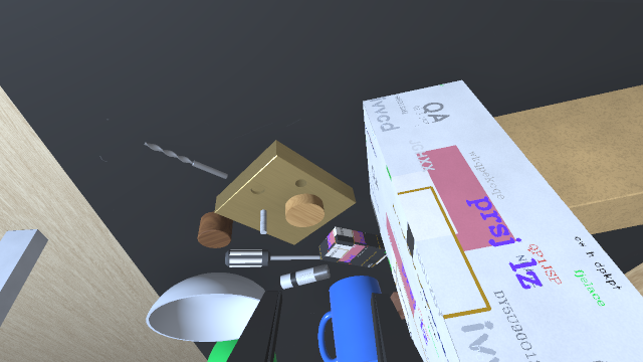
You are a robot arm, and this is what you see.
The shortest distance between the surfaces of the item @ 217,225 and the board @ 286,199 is 0.6 inches.
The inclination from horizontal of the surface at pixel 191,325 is 59°.
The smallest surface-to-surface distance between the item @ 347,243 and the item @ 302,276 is 1.3 inches.
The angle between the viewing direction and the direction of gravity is 47°.
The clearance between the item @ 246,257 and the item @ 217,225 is 1.4 inches.
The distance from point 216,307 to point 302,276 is 5.8 inches.
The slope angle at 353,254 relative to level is 0°.
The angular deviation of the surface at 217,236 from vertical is 89°.
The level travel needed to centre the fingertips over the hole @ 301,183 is 2.8 inches.
